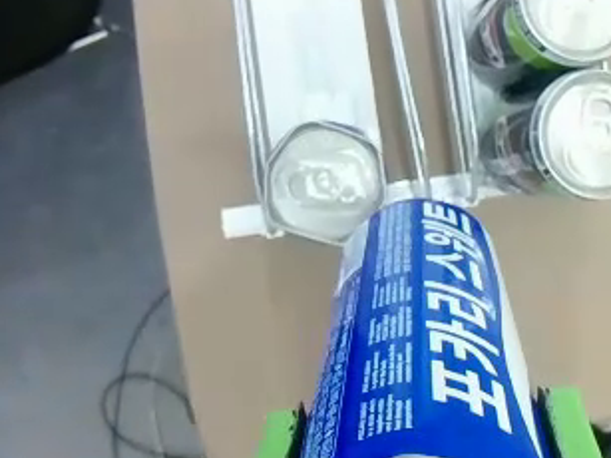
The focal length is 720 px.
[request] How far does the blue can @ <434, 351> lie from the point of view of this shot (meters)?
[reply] 0.133 m
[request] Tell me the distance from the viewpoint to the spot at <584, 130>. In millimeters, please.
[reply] 278 mm
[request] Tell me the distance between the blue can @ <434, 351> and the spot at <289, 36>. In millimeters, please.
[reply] 322 mm
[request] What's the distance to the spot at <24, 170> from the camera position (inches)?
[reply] 55.6 in
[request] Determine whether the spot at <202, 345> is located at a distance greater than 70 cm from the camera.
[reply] nope
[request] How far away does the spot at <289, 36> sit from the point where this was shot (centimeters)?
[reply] 42.1 cm
